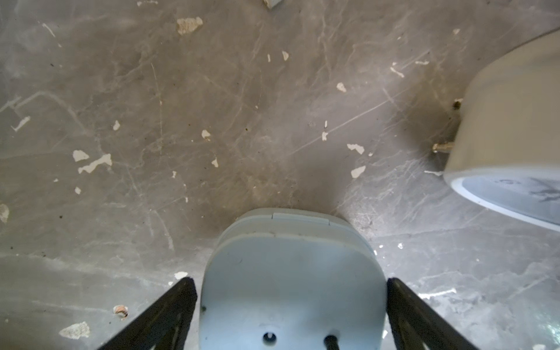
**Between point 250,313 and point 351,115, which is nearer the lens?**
I'd say point 250,313.

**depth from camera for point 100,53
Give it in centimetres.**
That's 11.7 centimeters.

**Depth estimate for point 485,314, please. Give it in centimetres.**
Depth: 13.3 centimeters.

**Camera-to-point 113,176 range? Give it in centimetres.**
I'd say 12.5 centimeters.

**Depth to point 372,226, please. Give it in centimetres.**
Roughly 12.7 centimeters from the viewpoint.

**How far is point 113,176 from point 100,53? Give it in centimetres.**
Straight line: 6.9 centimeters.

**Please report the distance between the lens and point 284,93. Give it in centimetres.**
The depth is 11.8 centimeters.

